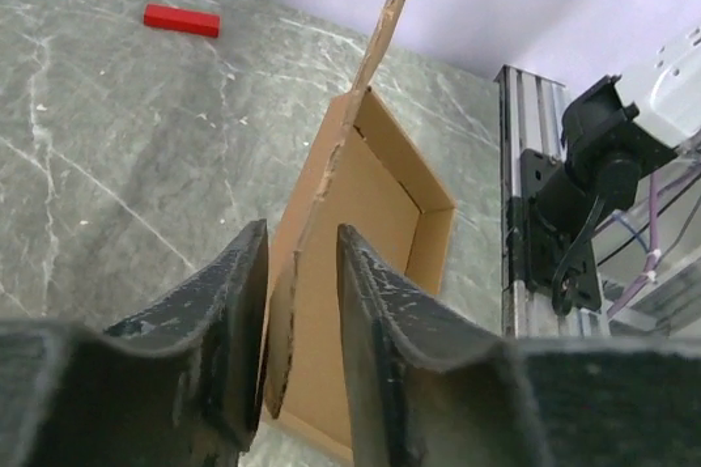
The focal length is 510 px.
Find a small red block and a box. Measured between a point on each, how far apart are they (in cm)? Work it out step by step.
Small red block: pixel (161, 17), depth ≈ 59.5 cm
Box: pixel (365, 178), depth ≈ 35.6 cm
Gap across the image ≈ 27.9 cm
Depth gap = 59.5 - 35.6 = 23.9 cm
Distance = √(gap across the image² + depth gap²) = √(27.9² + 23.9²) = 36.7 cm
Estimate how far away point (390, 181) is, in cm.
38.2
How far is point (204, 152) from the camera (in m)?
0.481
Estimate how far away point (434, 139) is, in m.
0.580
